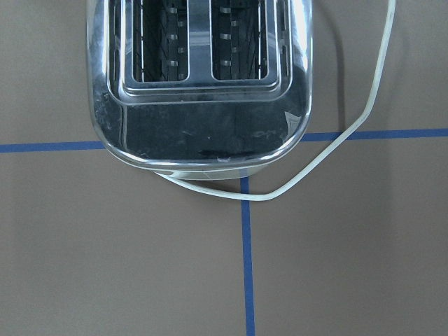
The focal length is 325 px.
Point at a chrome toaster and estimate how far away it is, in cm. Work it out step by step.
Location: (198, 77)
Edge pixels: (89, 90), (311, 90)
Size in pixels = 311 − 89 = 222 px
True size ≈ 14.9 cm
Depth = focal length × true size / size in pixels = 325 × 14.9 / 222 = 21.8 cm
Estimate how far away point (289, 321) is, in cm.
38.4
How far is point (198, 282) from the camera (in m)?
0.387
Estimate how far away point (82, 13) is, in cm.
41.4
